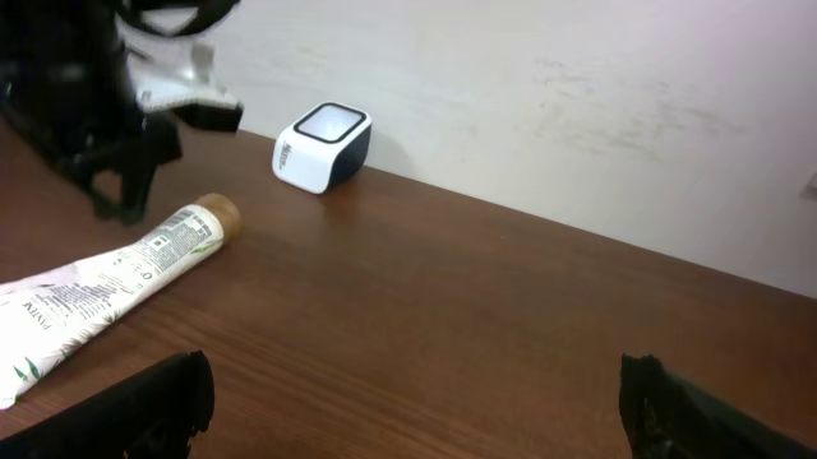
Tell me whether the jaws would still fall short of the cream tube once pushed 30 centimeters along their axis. No
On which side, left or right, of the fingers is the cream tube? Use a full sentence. The cream tube lies to the gripper's left.
